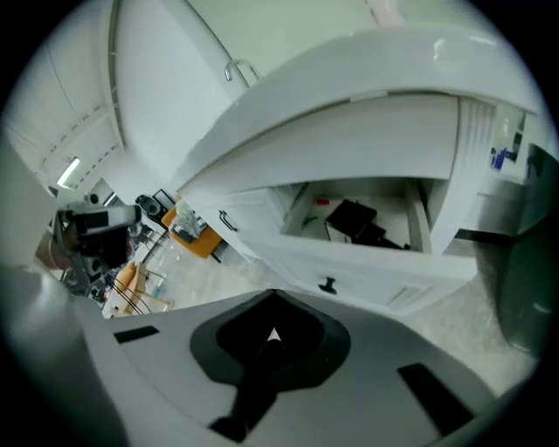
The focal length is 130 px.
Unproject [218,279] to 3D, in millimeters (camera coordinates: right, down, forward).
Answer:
(-558, 519, 1134)

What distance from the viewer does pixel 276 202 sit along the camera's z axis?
0.949 feet

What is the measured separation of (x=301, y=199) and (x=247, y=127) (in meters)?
0.220

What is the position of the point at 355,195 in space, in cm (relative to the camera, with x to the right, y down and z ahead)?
(18.9, -7.3, 29.3)

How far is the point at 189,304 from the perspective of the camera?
3.656ft

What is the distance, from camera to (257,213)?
0.370 meters

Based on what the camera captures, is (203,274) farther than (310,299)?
Yes

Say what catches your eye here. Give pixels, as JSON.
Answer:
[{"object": "drawer", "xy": [410, 229]}, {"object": "small dark knob", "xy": [327, 284]}]

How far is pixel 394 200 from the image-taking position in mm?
233

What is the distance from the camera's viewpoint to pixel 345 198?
1.020ft

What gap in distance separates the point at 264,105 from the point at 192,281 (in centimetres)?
177.2

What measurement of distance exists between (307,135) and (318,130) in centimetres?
1.5

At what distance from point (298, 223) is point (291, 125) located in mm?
243

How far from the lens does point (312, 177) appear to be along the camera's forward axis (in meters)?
0.191

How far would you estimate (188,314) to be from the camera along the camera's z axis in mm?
60

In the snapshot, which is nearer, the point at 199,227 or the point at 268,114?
the point at 268,114

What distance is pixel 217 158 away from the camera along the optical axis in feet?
0.657
